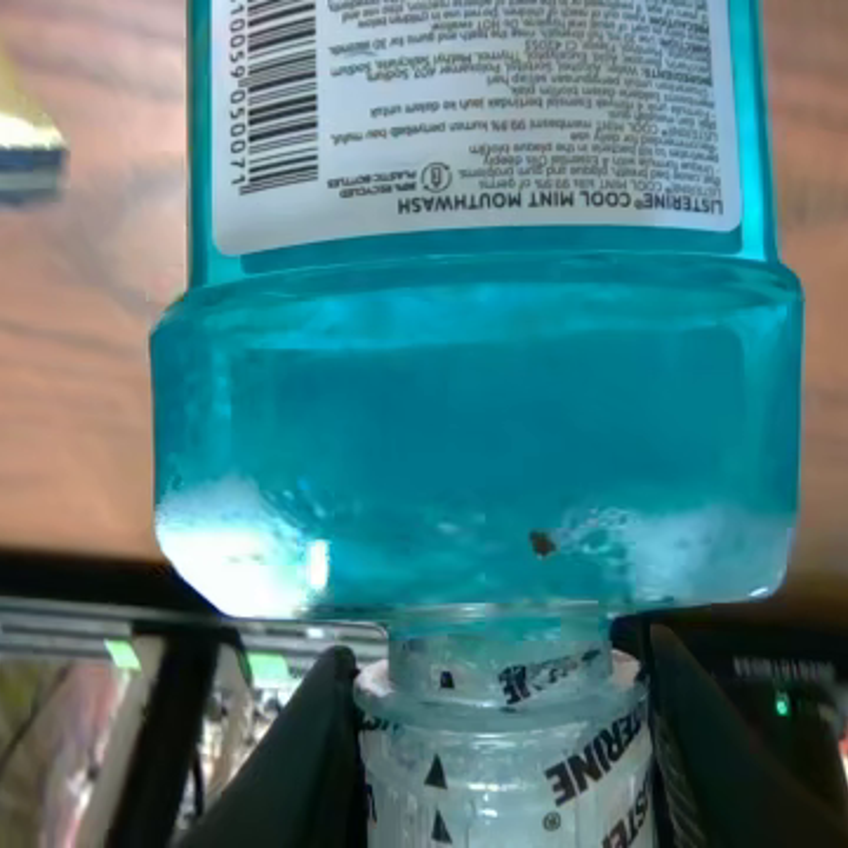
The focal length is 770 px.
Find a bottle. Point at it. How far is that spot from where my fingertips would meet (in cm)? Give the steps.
Where the fingertips would meet: at (476, 701), depth ≈ 9.5 cm
Bottle: at (477, 338), depth ≈ 7.6 cm
Forward = object depth − fingertip depth = 7.6 − 9.5 = -1.9 cm
Right of the fingertips ≈ 0.0 cm
Down from the fingertips ≈ -4.3 cm
Distance = √(forward² + right² + down²) = √((-1.9)² + 0.0² + (-4.3)²) = 4.7 cm
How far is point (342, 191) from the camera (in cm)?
8.0
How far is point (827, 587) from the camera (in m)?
0.312
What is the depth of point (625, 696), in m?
0.082
